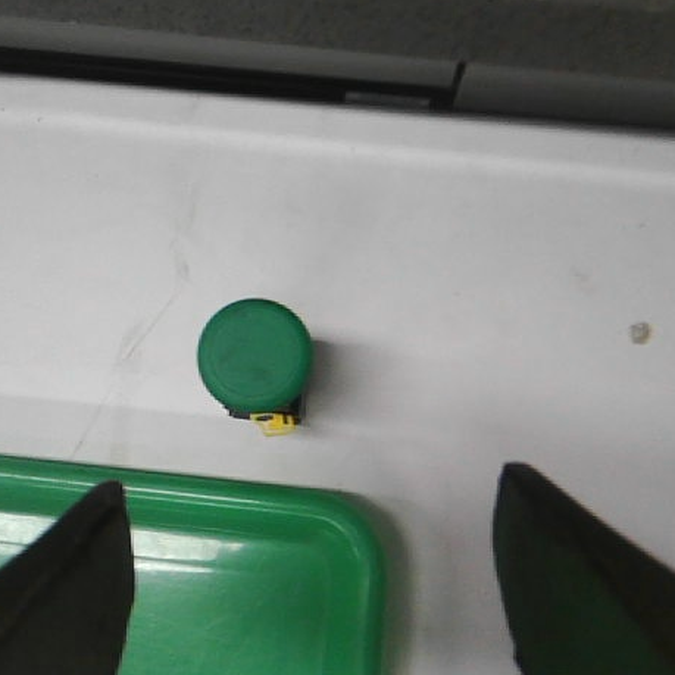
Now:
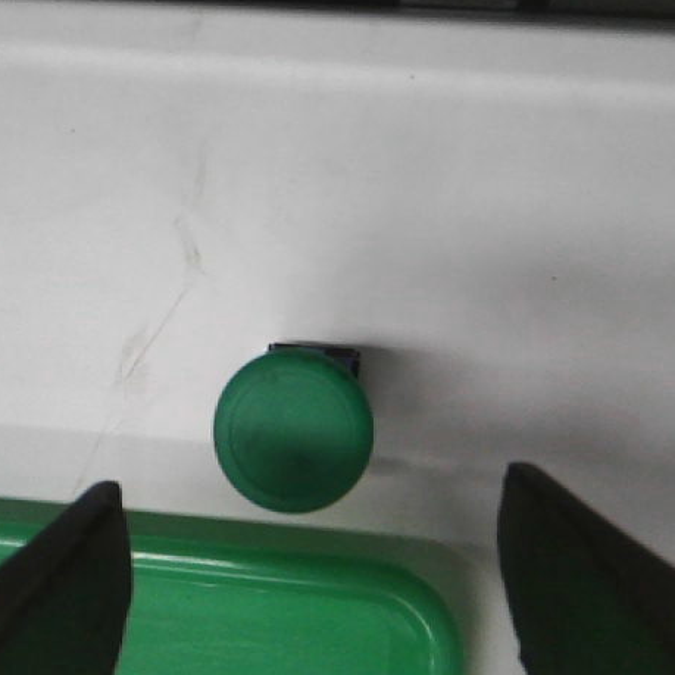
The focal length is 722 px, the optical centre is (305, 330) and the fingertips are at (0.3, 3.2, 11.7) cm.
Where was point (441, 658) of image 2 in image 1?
[368, 571]
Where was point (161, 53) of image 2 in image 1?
[166, 124]
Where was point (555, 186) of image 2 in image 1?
[457, 228]
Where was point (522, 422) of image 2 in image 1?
[436, 401]
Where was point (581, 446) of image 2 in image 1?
[480, 420]
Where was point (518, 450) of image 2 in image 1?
[433, 422]
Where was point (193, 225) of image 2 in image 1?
[184, 247]
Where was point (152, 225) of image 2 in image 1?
[152, 246]
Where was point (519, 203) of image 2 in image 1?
[432, 239]
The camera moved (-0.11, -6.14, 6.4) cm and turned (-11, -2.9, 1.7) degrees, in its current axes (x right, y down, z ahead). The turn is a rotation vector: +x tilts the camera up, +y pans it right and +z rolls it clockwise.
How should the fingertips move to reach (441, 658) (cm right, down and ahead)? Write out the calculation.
Same point in image 1: (368, 571)
Lens distortion: small
Without the rotation = (368, 571) rotated by (11, 2.9, -1.7) degrees = (406, 423)
Disparity in y = 423 - 658 = -235 px
Pixels from centre = 423 - 330 = 93 px
Depth = (focal length * move down - pixels from centre * move ahead) / disparity = (722 * (-6.14) - 93 * 6.4) / (-235) = (-4433.08 - 595.2) / (-235) = -5028.28 / (-235) = 21.4 cm
Right of the camera = (x - centre x) * depth / focal length = (441 - 305) * 21.4 / 722 = 4.0 cm
Down from the camera = (y - centre y) * depth / focal length = (658 - 330) * 21.4 / 722 = 9.7 cm
Offset = (right, down, depth) - fingertips = (4.0, 9.7, 21.4) - (0.3, 3.2, 11.7) = (3.7, 6.5, 9.7) cm
Between the fingers? no
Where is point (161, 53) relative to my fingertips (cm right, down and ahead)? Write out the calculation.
Same point in image 1: (166, 124)
Lens distortion: small
Without the rotation = (166, 124) rotated by (11, 2.9, -1.7) degrees = (186, -30)
Disparity in y = -30 - 53 = -83 px
Pixels from centre = -30 - 330 = -360 px
Depth = (focal length * move down - pixels from centre * move ahead) / disparity = (722 * (-6.14) - (-360) * 6.4) / (-83) = (-4433.08 - (-2304)) / (-83) = -2129.08 / (-83) = 25.7 cm
Right of the camera: about -5.1 cm
Down from the camera: about -9.7 cm
Offset = (right, down, depth) - fingertips = (-5.1, -9.7, 25.7) - (0.3, 3.2, 11.7) = (-5.4, -12.9, 14.0) cm
Between the fingers? no
